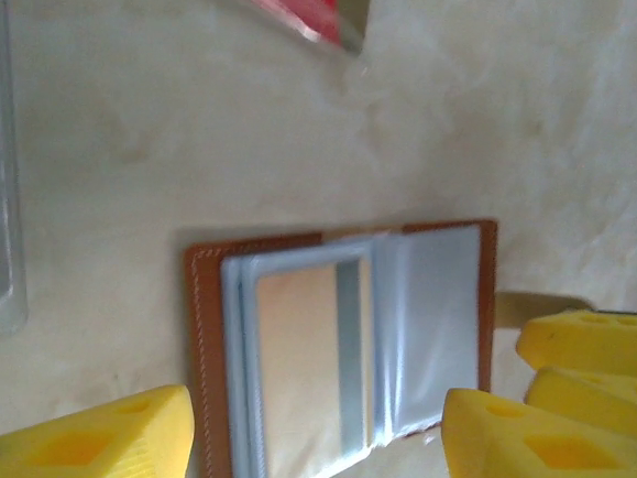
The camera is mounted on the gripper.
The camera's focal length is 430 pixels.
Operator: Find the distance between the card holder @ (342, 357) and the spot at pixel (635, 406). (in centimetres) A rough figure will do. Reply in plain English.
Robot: Between the card holder @ (342, 357) and the spot at pixel (635, 406), the distance is 10 centimeters.
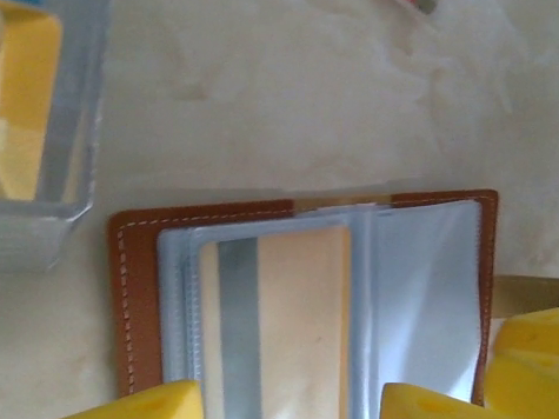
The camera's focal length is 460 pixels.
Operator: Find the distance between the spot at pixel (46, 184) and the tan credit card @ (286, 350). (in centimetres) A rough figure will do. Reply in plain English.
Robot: Between the spot at pixel (46, 184) and the tan credit card @ (286, 350), the distance is 8 centimeters.
